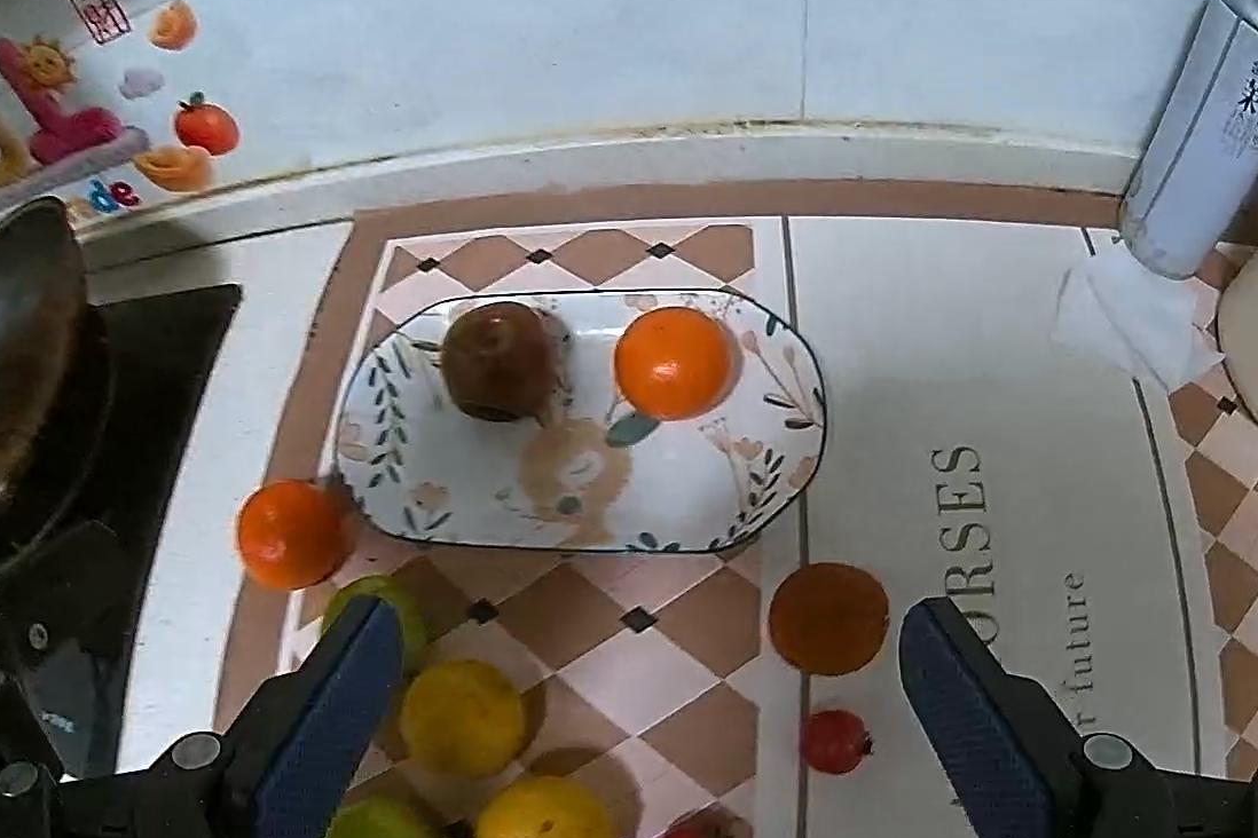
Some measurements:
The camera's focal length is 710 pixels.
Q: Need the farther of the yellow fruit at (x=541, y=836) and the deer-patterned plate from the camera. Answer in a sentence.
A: Of the yellow fruit at (x=541, y=836) and the deer-patterned plate, the one sitting further away is the deer-patterned plate.
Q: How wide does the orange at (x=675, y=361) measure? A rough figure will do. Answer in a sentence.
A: The orange at (x=675, y=361) measures 62 millimetres across.
